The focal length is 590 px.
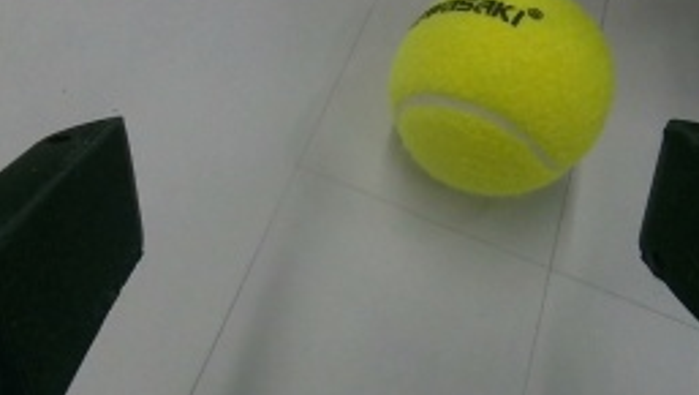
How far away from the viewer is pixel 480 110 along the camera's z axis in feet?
0.52

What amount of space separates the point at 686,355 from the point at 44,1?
255 millimetres

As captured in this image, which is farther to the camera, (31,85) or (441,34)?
(31,85)

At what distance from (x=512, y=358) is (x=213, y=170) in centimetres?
11.3

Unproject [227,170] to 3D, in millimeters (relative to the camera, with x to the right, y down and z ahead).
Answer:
(-41, -9, 196)

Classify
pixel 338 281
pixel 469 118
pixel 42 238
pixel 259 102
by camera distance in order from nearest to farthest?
pixel 42 238
pixel 469 118
pixel 338 281
pixel 259 102

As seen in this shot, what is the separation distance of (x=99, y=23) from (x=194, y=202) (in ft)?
0.26

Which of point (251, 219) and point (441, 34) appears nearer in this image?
point (441, 34)

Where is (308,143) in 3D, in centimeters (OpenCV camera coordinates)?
(-1.4, -1.9, 20.6)

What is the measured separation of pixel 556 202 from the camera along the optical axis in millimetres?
212

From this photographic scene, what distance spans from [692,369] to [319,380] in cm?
12.3

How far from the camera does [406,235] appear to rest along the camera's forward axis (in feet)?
0.65

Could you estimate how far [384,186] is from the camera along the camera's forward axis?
0.20 metres

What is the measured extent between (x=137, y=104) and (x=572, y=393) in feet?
0.56

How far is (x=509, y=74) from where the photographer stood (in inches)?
6.11

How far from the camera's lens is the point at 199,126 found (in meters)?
0.20

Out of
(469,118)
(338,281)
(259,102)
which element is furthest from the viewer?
(259,102)

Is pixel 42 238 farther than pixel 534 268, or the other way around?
pixel 534 268

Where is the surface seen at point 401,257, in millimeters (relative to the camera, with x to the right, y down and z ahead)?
(17, 20, 193)

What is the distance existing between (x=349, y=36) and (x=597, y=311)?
13.5cm

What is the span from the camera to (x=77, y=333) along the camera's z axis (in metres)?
0.07

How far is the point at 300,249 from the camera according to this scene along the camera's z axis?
0.619ft

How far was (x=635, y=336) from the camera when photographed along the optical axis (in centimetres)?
19.4
